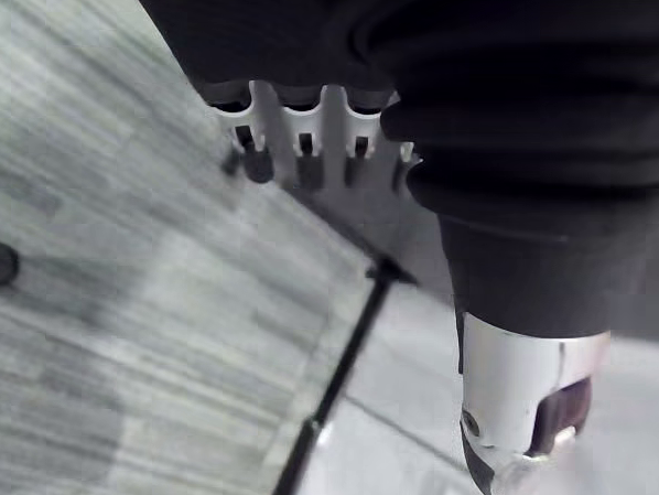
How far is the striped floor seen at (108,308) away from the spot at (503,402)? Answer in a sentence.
distance from the striped floor seen at (108,308) to the spot at (503,402) is roughly 61.2 cm
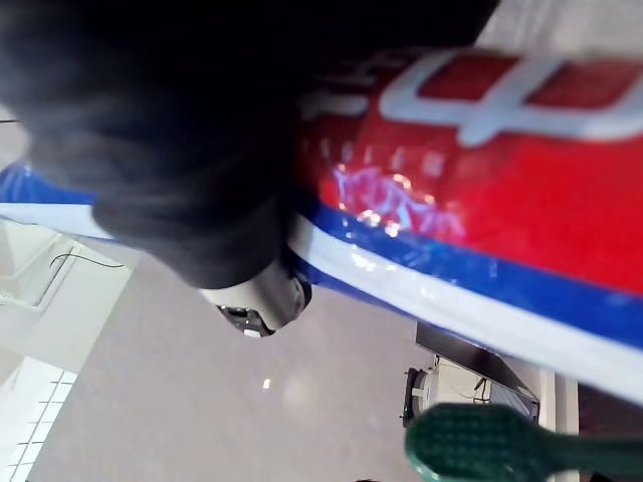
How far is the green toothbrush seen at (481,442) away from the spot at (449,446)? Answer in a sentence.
distance from the green toothbrush seen at (481,442) to the spot at (449,446) is roughly 0.6 cm
